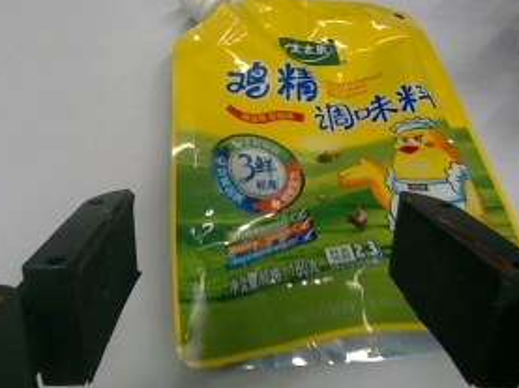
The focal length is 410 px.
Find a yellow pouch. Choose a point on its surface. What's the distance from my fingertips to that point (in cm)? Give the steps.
Where the fingertips would meet: pixel (259, 222), depth ≈ 11.4 cm
Yellow pouch: pixel (323, 126), depth ≈ 19.9 cm
Ahead = object depth − fingertip depth = 19.9 − 11.4 = 8.5 cm
Right of the fingertips ≈ 3.8 cm
Down from the fingertips ≈ -4.1 cm
Total distance = √(ahead² + right² + down²) = √(8.5² + 3.8² + (-4.1)²) = 10.2 cm
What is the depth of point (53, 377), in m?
0.073
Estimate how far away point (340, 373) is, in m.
0.157
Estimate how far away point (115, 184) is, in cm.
18.4
